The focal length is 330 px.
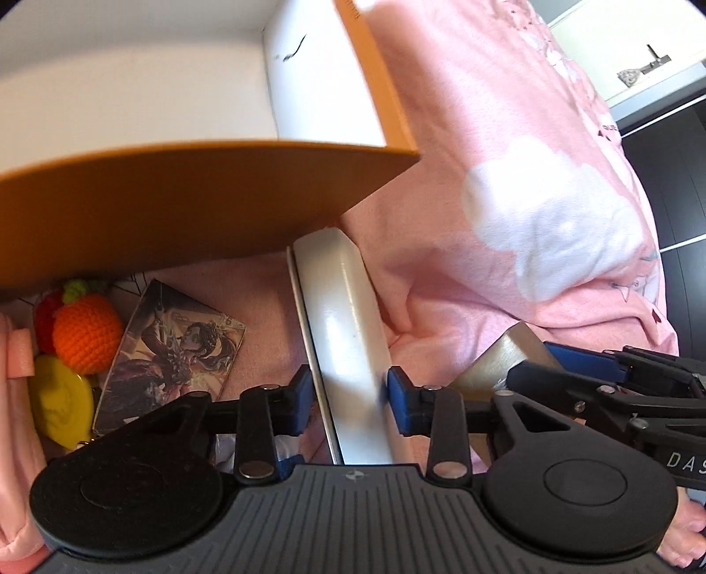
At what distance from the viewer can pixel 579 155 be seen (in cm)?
18.4

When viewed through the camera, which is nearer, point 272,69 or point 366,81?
point 366,81

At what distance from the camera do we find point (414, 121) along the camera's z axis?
7.87 inches

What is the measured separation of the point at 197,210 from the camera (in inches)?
4.32

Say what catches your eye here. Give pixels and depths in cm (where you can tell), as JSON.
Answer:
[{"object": "orange cardboard box", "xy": [177, 208], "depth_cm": 10.2}, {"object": "white oblong case", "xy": [349, 353], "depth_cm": 14.5}, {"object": "orange crocheted fruit", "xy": [86, 331], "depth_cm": 11.8}, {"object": "pink bedspread", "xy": [508, 133], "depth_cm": 17.5}, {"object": "illustrated card", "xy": [172, 358], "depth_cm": 14.2}, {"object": "yellow disc", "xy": [62, 402]}]

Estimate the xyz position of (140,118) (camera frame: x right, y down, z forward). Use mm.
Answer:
(-146, -121, 166)

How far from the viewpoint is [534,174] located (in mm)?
172

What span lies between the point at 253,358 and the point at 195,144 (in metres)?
0.12

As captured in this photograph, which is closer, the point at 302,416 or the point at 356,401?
the point at 302,416

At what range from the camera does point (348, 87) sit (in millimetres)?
145

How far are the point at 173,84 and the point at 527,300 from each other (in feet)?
0.97

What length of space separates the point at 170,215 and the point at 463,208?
15.2cm

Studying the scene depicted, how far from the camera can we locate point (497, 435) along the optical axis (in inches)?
3.10

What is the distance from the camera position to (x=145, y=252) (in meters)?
0.13

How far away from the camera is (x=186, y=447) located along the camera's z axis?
0.06 metres

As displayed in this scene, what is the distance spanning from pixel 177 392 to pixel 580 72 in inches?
44.16

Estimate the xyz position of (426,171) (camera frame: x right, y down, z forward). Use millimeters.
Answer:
(45, -78, 193)

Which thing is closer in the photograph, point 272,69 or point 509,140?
point 509,140
